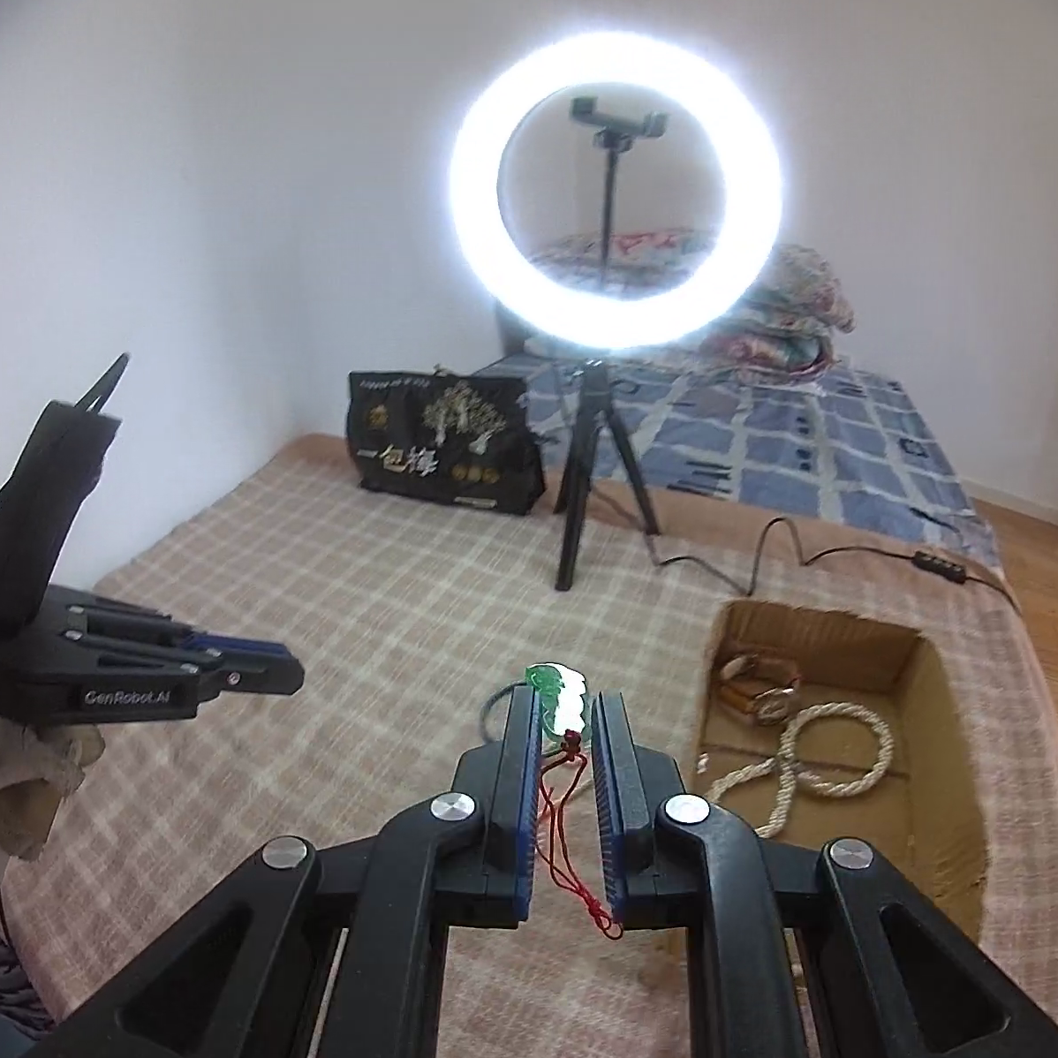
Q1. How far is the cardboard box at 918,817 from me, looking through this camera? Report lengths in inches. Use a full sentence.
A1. The z-distance from the camera to the cardboard box at 918,817 is 10 in.

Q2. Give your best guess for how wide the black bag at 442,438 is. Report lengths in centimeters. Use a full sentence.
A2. Width-wise, the black bag at 442,438 comes in at 14 cm.

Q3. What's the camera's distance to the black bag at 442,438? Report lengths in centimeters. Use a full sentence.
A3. The black bag at 442,438 sits 58 cm from the camera.

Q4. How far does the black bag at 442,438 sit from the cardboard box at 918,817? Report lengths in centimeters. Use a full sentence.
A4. The estimated distance from the black bag at 442,438 to the cardboard box at 918,817 is 56 cm.

